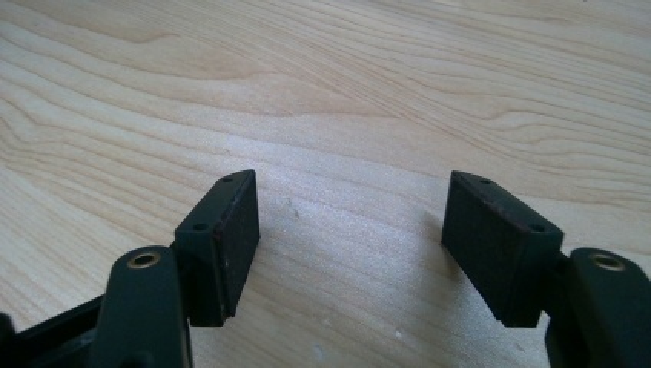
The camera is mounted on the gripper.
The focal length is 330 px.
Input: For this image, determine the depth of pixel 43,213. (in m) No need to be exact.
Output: roughly 0.11m
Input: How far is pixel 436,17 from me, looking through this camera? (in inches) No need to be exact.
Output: roughly 6in
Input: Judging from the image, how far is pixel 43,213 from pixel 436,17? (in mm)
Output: roughly 179mm
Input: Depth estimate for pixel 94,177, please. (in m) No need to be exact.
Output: roughly 0.12m
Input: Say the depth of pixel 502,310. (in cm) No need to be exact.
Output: roughly 7cm
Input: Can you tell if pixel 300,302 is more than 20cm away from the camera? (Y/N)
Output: N
